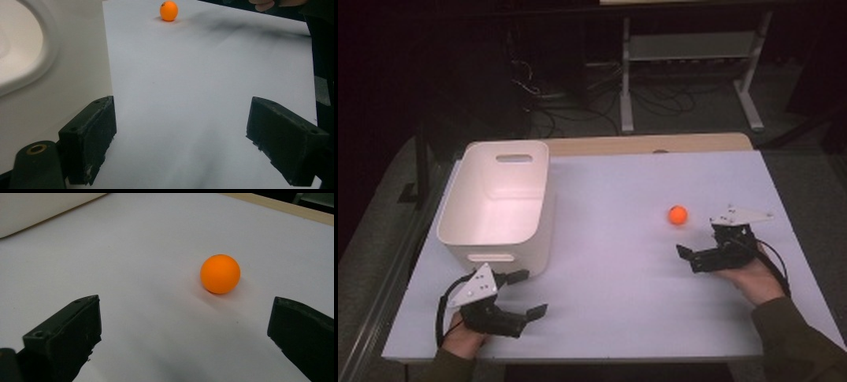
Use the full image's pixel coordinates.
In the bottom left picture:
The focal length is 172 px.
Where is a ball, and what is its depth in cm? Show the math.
Location: (219, 273)
Endpoints: (200, 274), (240, 274)
Size in the image = 240 - 200 = 40 px
Physical size ≈ 3.9 cm
Depth = focal length · physical size / size in the image = 172 · 3.9 / 40 = 16.8 cm
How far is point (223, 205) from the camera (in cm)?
30.5
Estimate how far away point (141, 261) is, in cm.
21.8
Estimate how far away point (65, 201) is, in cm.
28.0
